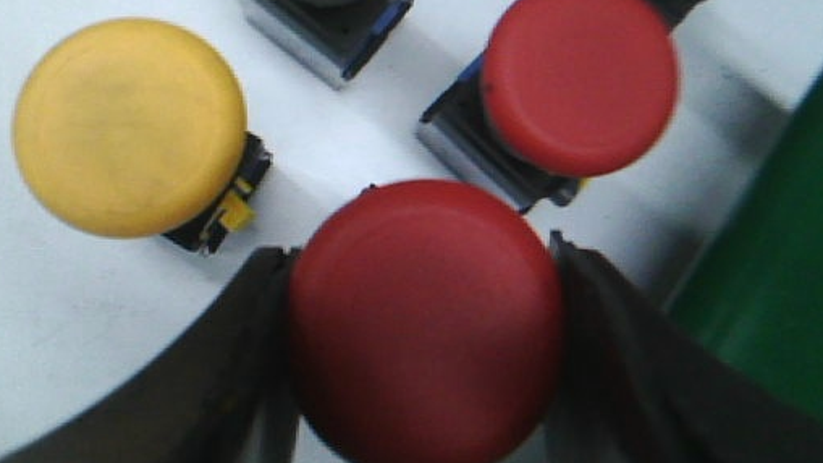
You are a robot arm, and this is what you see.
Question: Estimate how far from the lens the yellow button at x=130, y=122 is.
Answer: About 13.5 centimeters from the camera.

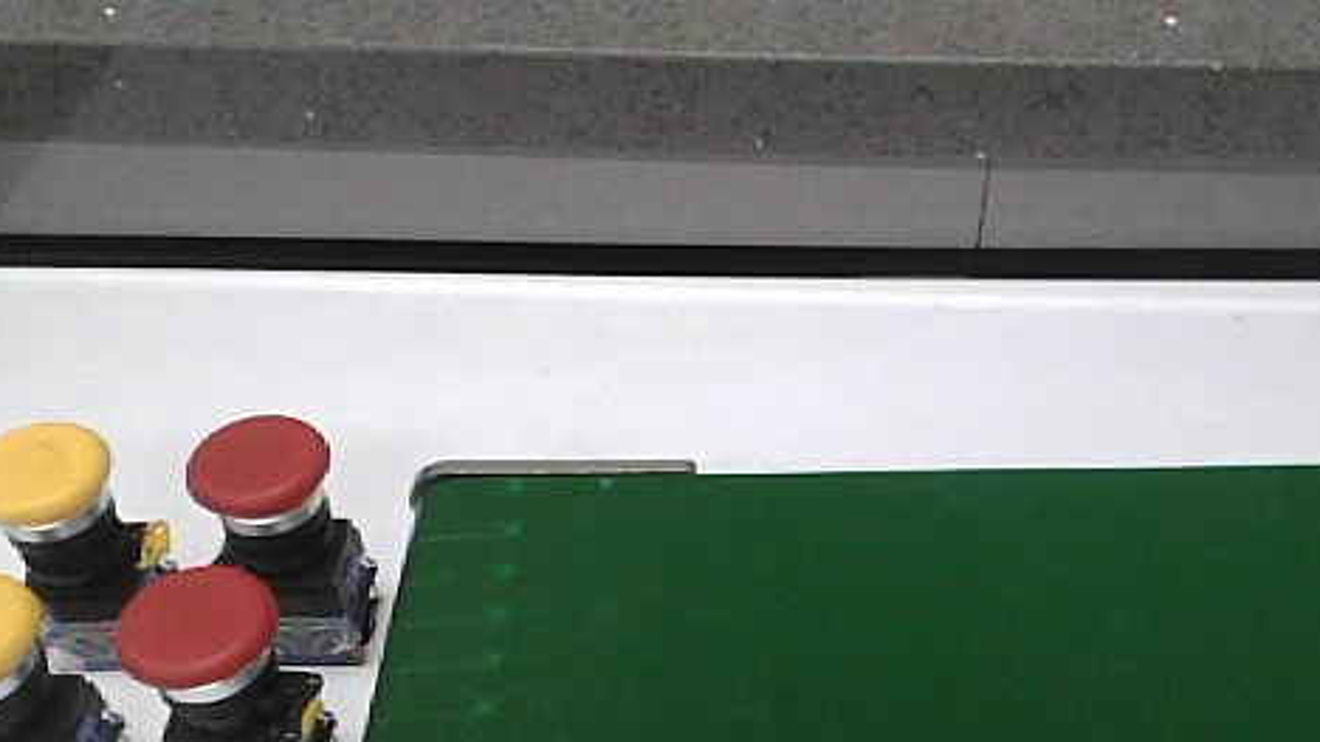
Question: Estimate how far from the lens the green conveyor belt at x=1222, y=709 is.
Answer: About 33.8 centimeters from the camera.

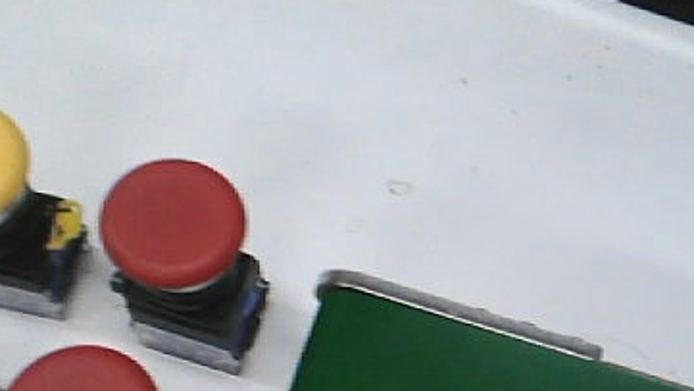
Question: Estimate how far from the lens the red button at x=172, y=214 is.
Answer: About 25.1 centimeters from the camera.

